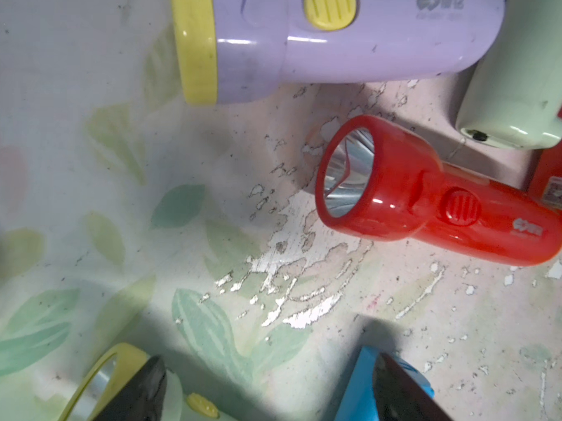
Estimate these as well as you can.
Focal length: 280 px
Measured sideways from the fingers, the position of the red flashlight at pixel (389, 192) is 4.2cm right.
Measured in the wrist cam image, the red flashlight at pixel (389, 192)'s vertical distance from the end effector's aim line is 4.7cm up.
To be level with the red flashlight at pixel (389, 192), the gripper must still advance 2.5cm.
